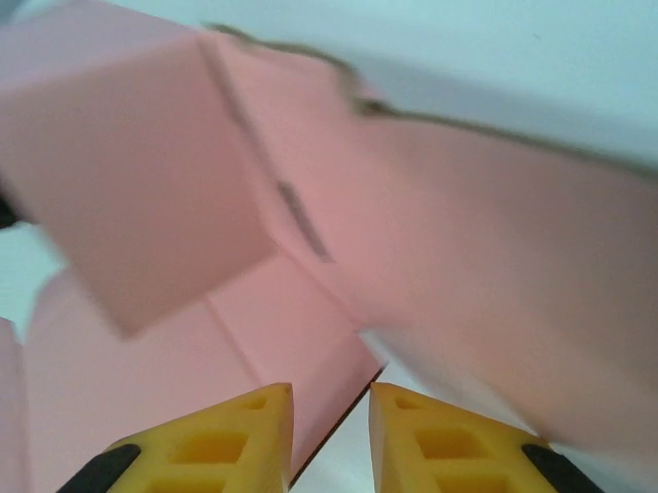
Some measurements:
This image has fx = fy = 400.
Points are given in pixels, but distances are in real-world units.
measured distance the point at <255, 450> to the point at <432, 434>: 3.1 cm
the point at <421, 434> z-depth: 7.0 cm
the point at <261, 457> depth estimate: 6.2 cm
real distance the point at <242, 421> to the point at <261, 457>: 1.2 cm
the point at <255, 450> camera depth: 6.5 cm
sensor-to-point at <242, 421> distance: 7.2 cm
